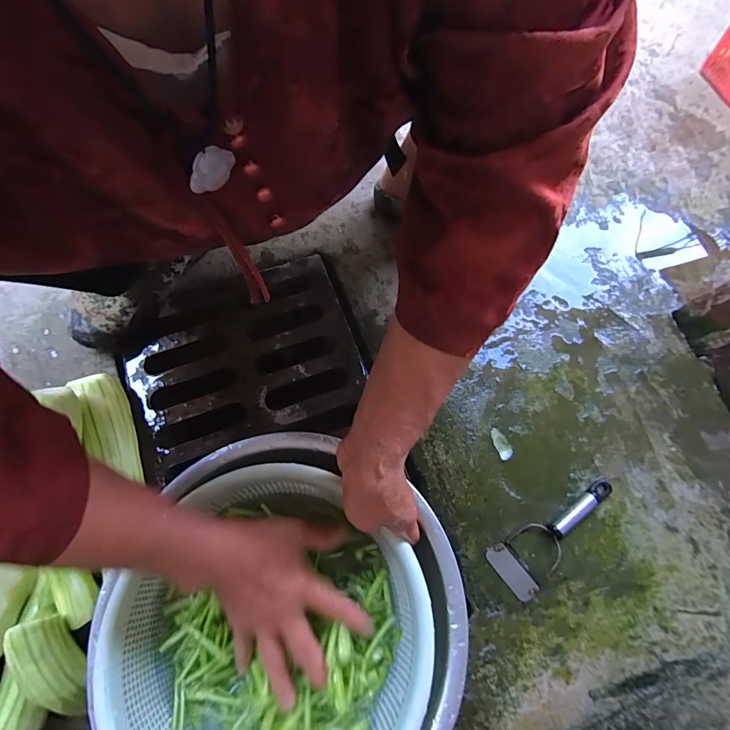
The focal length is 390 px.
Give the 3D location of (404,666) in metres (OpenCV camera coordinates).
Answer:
(0.035, 0.269, 0.348)

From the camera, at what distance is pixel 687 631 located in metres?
0.419

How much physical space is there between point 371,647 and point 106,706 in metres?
0.218

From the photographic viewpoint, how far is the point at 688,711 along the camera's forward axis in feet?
1.187

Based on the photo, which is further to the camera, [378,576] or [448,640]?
[378,576]

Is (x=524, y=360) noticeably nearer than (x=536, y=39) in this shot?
No

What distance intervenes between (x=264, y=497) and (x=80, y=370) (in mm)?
320

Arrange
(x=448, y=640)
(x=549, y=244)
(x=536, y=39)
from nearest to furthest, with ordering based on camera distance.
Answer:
(x=536, y=39) → (x=549, y=244) → (x=448, y=640)

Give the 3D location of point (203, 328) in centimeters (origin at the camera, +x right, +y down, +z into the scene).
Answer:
(-22.5, -5.1, 54.6)

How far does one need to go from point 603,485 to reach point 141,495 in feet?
1.592

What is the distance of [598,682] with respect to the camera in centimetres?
39.8

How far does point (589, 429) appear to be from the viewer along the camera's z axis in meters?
0.506

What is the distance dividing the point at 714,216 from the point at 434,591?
754 mm

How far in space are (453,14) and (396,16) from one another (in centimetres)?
2.5

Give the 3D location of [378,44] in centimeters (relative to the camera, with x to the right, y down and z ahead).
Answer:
(0.7, -15.2, 18.6)

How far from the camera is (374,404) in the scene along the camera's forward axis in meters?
0.306

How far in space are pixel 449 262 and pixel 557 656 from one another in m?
0.425

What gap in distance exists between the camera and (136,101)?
16.7 centimetres

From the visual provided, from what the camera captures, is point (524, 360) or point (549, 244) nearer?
point (549, 244)

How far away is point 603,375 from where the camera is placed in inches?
21.19

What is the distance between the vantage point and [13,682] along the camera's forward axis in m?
0.356

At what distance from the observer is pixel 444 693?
321mm

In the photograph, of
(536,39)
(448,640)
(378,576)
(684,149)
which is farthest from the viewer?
(684,149)
